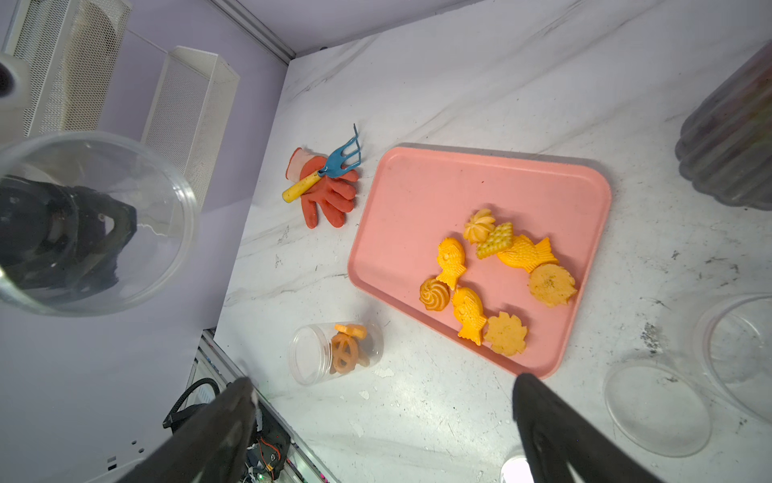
Does reaching the pink tray at column 430, row 190 mean moving the hand left or right? Format: JSON
Answer: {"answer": "right"}
how far is the pink tray at column 430, row 190 in front of gripper along the direction its pointing
(in cm) Format: JSON
Answer: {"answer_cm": 32.3}
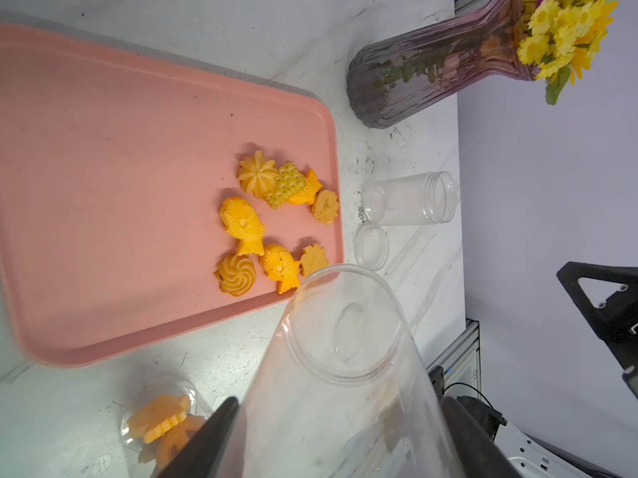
Does reaching the pink tray at column 112, row 139 mean moving the hand left or right? Format: JSON
Answer: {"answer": "left"}
how far is the pink tray at column 112, row 139 in front of gripper along the direction its pointing
(in cm) Format: JSON
Answer: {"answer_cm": 17.8}
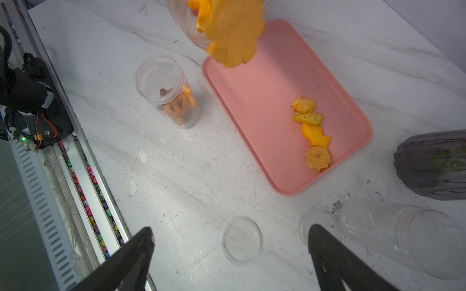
Does reaching the pink tray at column 256, row 89 mean moving the hand left or right? Format: JSON
Answer: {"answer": "right"}
how far is the pink tray at column 256, row 89 in front of gripper along the direction its pointing
(in cm) Format: JSON
Answer: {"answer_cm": 28.6}
